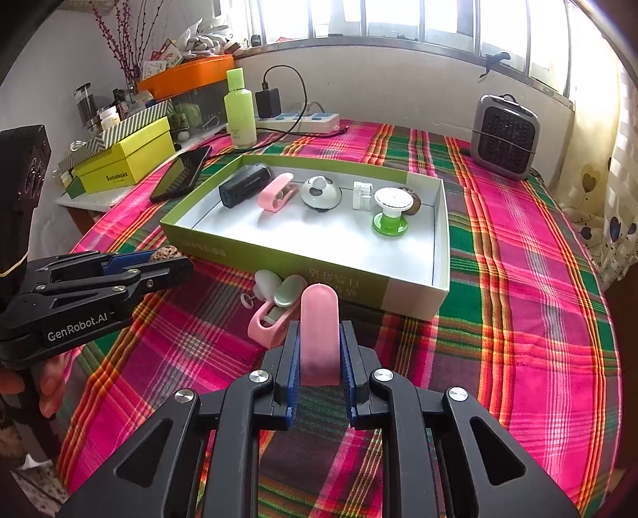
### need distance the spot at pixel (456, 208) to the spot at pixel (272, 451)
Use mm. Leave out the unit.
280

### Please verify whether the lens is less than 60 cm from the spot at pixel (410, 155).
yep

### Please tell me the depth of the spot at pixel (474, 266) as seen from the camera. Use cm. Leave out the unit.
18

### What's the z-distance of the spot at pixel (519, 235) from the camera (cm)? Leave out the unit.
21

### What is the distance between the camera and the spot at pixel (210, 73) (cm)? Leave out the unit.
42

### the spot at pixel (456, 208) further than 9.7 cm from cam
yep

